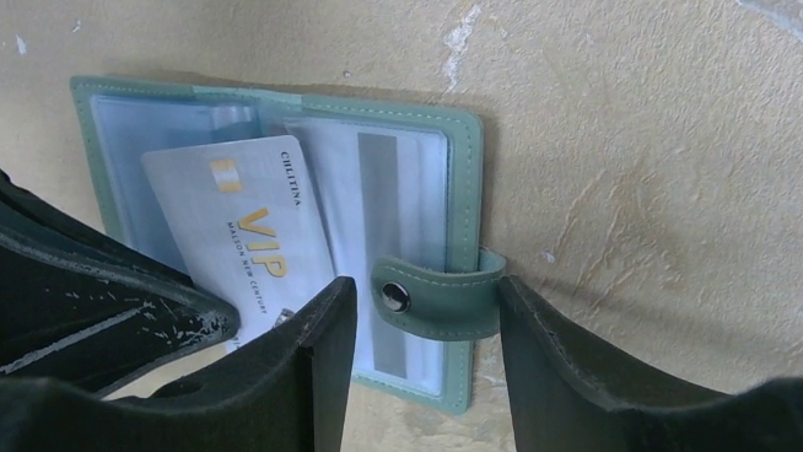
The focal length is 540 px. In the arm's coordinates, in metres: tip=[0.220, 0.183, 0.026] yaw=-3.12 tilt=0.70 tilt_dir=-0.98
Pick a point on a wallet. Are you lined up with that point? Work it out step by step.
Wallet: at (391, 155)
Going straight down, the gripper lands at: (428, 284)
Gap right in the image ≈ -0.016 m
Gap up in the image ≈ 0.034 m
Image right, in the arm's axes = (cos(yaw), sin(yaw)) = (cos(-3.12), sin(-3.12)) = (-1.000, -0.022)
Image up, in the arm's axes = (-sin(yaw), cos(yaw)) = (0.022, -1.000)
Move = gap right * image right + gap up * image up = -0.016 * (-1.000, -0.022) + 0.034 * (0.022, -1.000) = (0.017, -0.034) m
New position = tip + move = (0.220, 0.183) + (0.017, -0.034) = (0.237, 0.149) m
Length of the move = sqrt(0.017^2 + (-0.034)^2) = 0.038 m
Lined up (within 0.02 m)? 0.038 >= 0.02, so no
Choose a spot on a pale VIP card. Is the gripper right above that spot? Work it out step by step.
Pale VIP card: at (232, 187)
Going straight down, the gripper lands at: (428, 284)
Gap right in the image ≈ -0.068 m
Gap up in the image ≈ 0.022 m
Image right, in the arm's axes = (cos(yaw), sin(yaw)) = (cos(-3.12), sin(-3.12)) = (-1.000, -0.022)
Image up, in the arm's axes = (-sin(yaw), cos(yaw)) = (0.022, -1.000)
Move = gap right * image right + gap up * image up = -0.068 * (-1.000, -0.022) + 0.022 * (0.022, -1.000) = (0.068, -0.021) m
New position = tip + move = (0.220, 0.183) + (0.068, -0.021) = (0.288, 0.162) m
Length of the move = sqrt(0.068^2 + (-0.021)^2) = 0.071 m
Lined up (within 0.02 m)? 0.071 >= 0.02, so no
